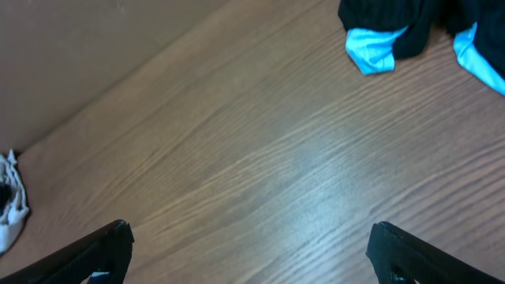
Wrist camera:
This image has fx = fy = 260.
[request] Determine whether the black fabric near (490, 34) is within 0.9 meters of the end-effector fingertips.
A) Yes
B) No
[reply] A)
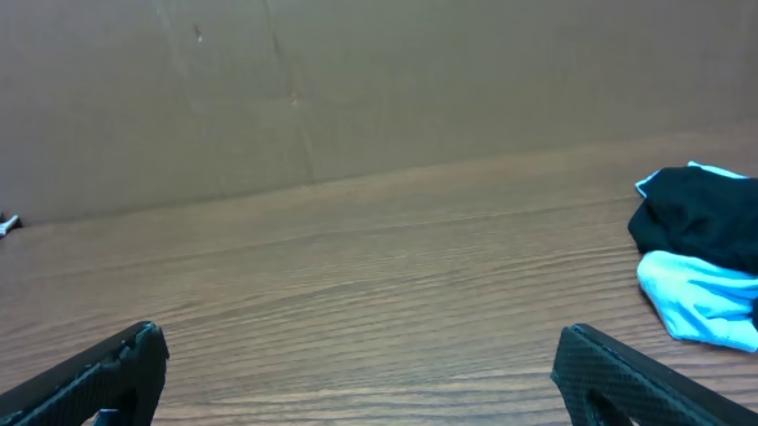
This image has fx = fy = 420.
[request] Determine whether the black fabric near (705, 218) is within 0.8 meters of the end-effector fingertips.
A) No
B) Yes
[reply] B)
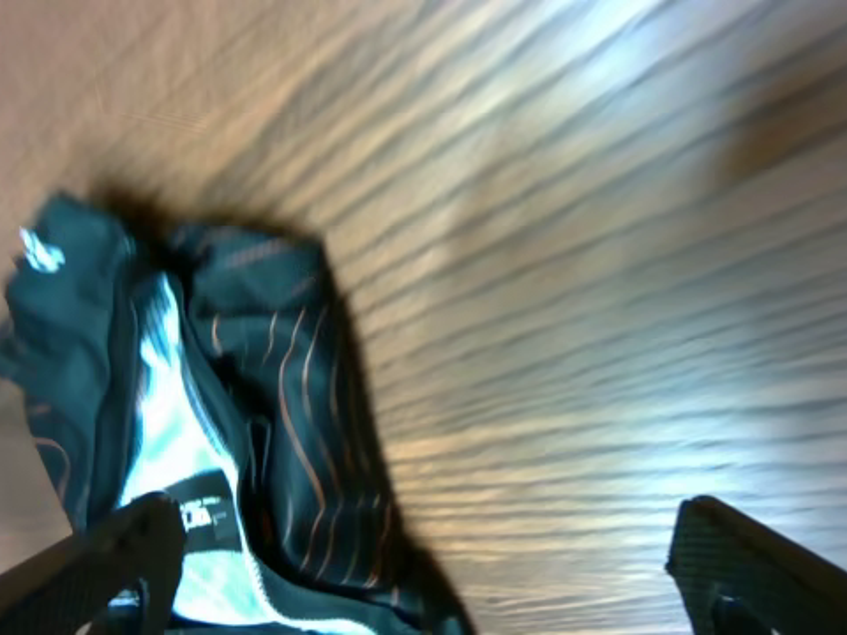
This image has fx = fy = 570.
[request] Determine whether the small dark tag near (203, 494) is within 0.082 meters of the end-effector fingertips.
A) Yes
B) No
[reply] B)
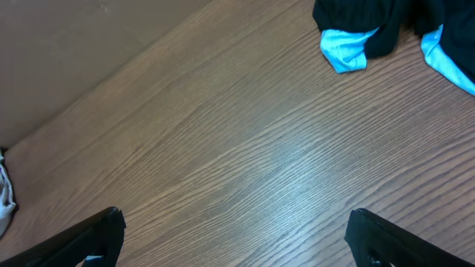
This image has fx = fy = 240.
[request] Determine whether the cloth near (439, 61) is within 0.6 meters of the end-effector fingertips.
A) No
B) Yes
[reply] B)
